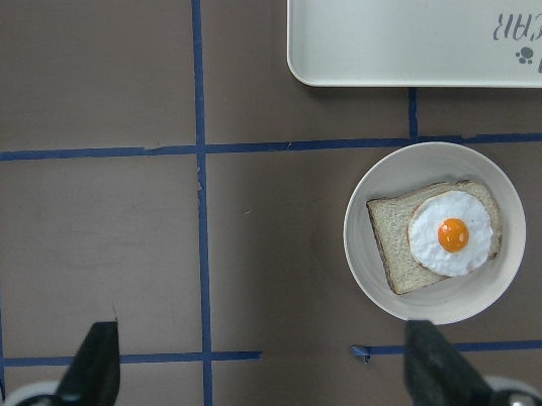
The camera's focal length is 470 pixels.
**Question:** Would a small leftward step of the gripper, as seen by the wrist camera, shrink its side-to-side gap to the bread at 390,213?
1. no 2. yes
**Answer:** 1.

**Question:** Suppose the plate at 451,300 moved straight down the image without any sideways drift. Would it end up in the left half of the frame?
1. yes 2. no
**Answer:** 2.

